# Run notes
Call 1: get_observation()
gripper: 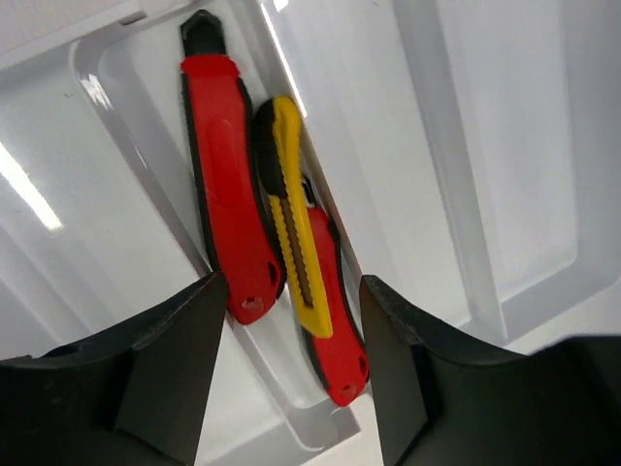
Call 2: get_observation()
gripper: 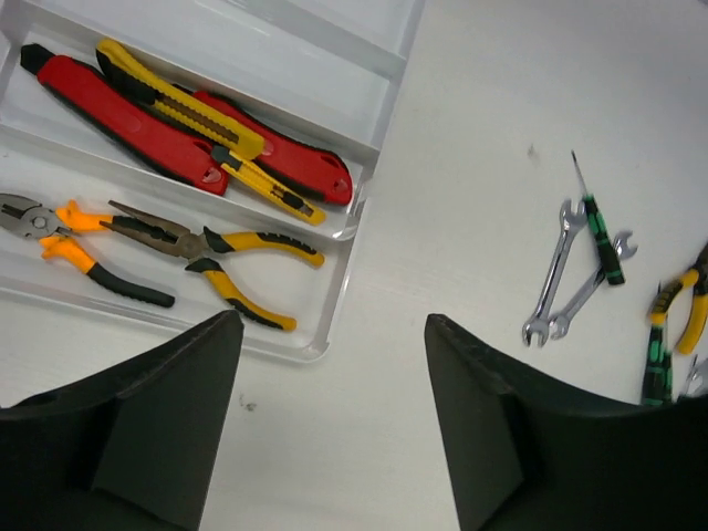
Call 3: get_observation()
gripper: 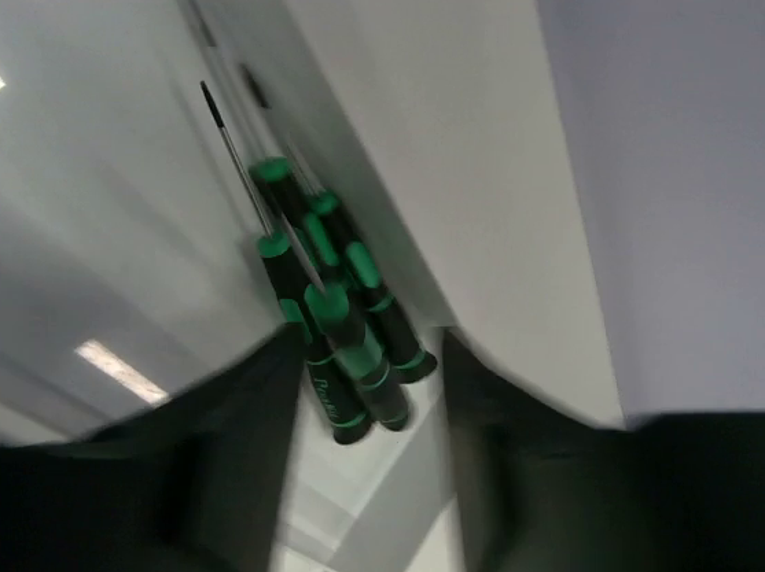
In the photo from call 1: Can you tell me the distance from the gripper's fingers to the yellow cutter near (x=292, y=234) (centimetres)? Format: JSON {"result_cm": 5.5}
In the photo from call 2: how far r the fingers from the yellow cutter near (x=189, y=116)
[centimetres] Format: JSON {"result_cm": 22.7}
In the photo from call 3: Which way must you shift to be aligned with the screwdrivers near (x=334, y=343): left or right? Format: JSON {"result": "left"}
